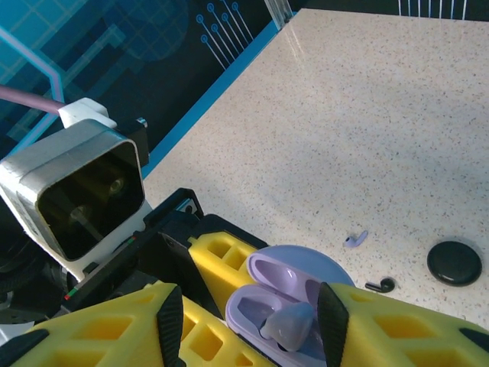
in my own camera frame should I move up or down so I'm pointing straight at the earbud near (287, 325)
Answer:
down
how far forward along the approach axis is the round black disc relative to the finger tips
Answer:
7.1 in
remaining gripper advance to the charging case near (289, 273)?
Answer:
0.8 in
By how much, and which way, is the earbud near (287, 325) off to the side of the gripper?
Answer:
0.5 in right
left or right of the gripper, the round black disc?
Answer:
right
